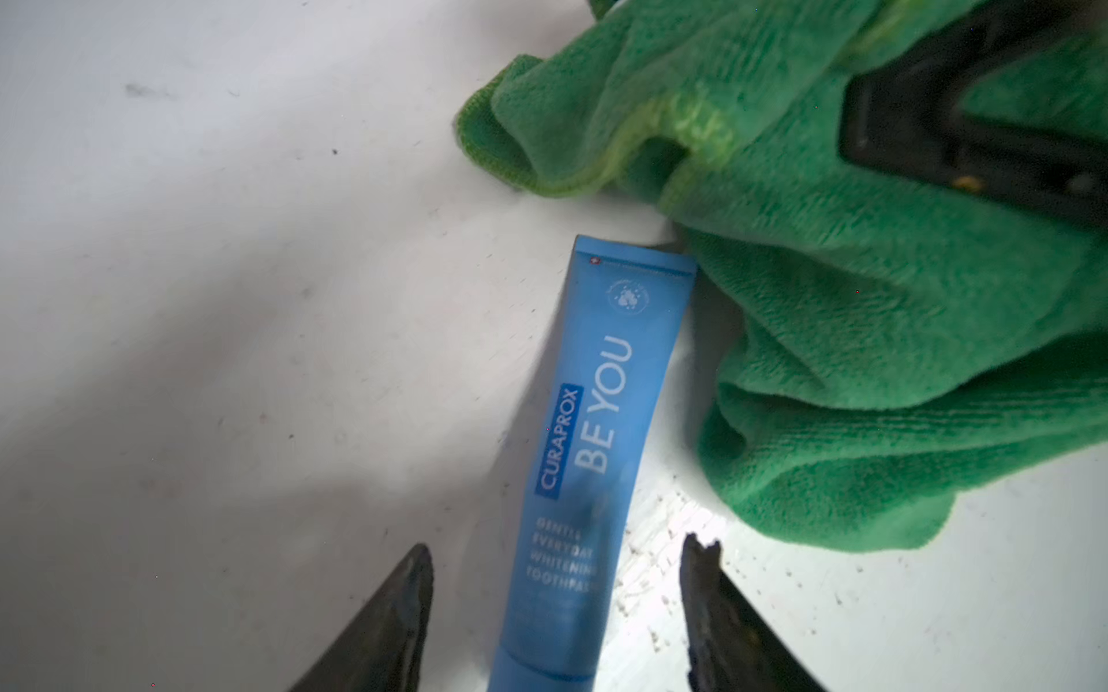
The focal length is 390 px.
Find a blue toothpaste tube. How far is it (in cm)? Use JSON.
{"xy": [629, 284], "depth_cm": 13.5}
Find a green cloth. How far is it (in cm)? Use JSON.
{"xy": [913, 373], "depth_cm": 7.7}
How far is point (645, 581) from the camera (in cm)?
13.0
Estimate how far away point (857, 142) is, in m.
0.07
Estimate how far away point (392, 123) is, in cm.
14.6
